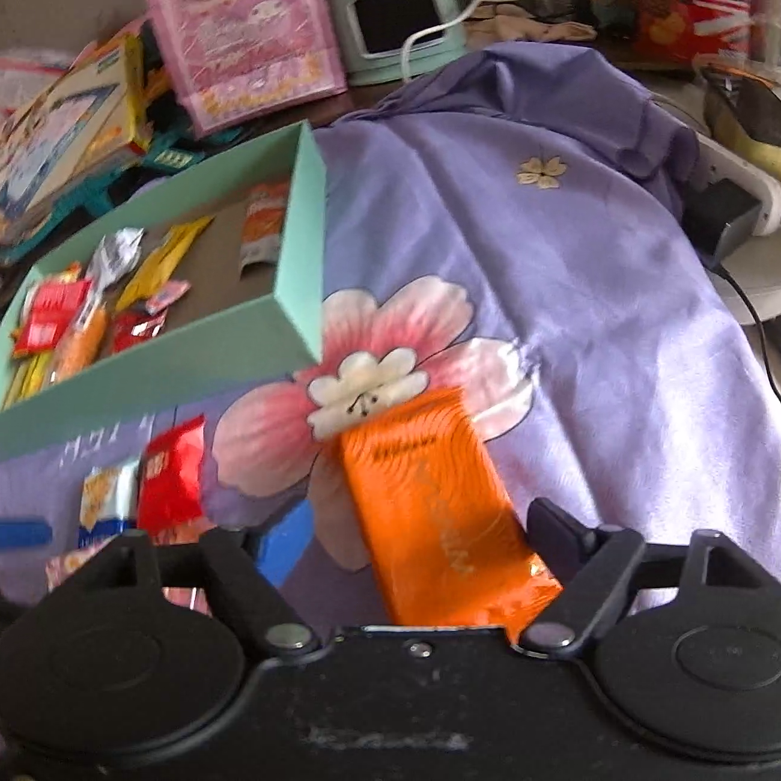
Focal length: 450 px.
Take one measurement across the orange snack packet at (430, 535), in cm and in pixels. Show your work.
True size ≈ 5.0 cm
Edges: (373, 565), (508, 496)
Apparent size = √((508 - 373)² + (565 - 496)²) = 152 px
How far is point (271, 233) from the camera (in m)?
0.311
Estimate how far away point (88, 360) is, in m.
0.289
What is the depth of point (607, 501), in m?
0.169
